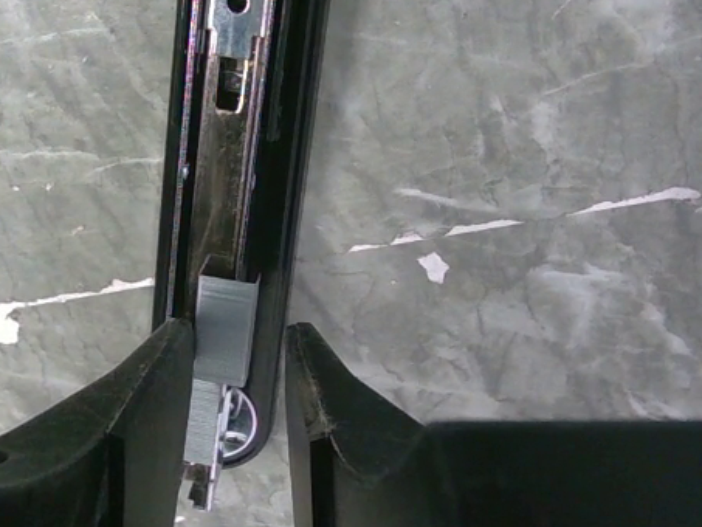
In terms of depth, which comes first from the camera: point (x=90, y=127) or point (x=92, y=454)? point (x=92, y=454)
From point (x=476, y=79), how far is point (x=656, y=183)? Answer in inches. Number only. 1.9
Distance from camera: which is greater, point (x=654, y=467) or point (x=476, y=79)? point (x=476, y=79)
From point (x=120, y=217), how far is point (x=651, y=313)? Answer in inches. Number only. 5.5
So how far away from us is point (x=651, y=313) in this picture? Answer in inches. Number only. 7.1
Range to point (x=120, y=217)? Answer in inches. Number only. 6.7
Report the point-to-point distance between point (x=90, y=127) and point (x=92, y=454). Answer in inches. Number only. 4.4
